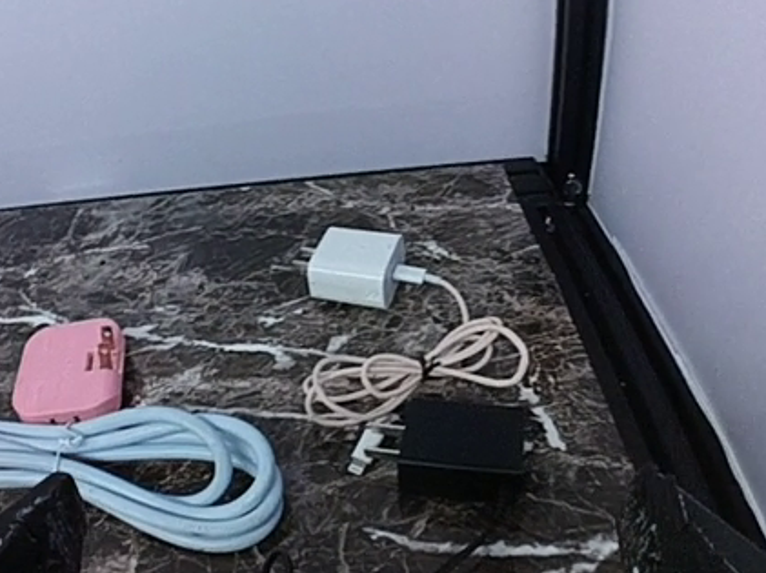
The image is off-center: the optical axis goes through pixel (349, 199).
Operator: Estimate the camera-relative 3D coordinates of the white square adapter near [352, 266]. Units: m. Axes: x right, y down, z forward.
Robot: (0.001, 0.035, 0.323)
